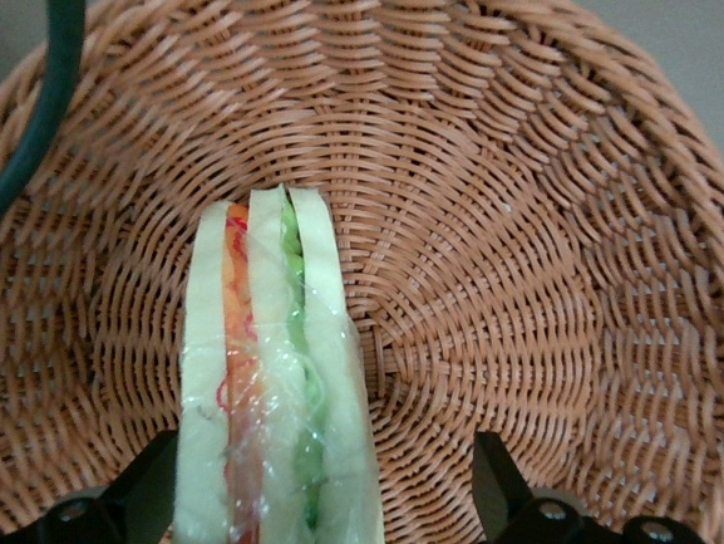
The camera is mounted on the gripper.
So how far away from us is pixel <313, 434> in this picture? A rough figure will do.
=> 13 cm.
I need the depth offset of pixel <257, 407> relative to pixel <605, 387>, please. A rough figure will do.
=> -7 cm.
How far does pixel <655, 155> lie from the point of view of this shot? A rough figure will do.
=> 16 cm.
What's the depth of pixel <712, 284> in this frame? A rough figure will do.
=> 16 cm.
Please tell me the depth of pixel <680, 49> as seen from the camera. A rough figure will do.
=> 21 cm.
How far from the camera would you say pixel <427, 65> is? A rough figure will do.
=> 18 cm.
